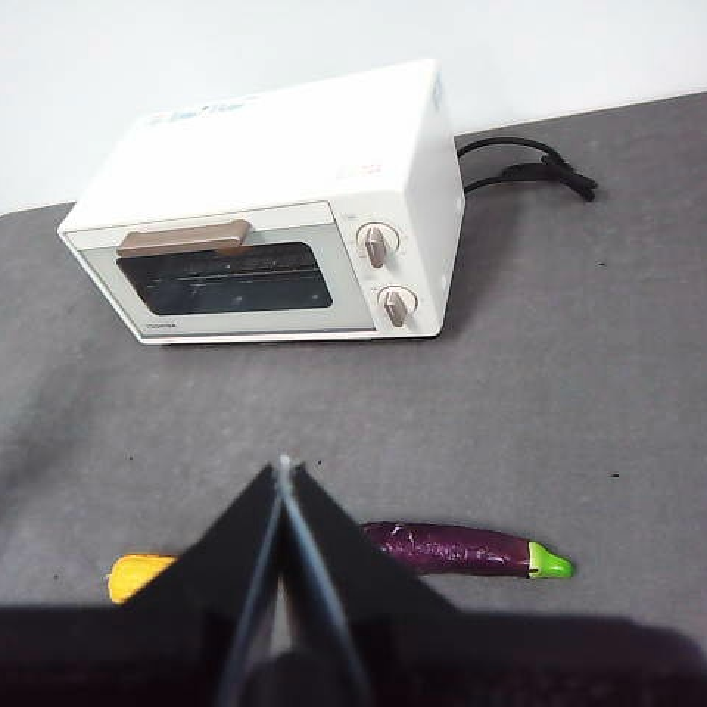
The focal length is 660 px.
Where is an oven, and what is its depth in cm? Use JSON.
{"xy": [277, 221], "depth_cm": 57.7}
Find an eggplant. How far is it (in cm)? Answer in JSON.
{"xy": [461, 550], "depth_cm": 48.8}
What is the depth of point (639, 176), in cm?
73.6
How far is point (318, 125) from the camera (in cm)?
62.1
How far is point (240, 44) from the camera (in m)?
0.865
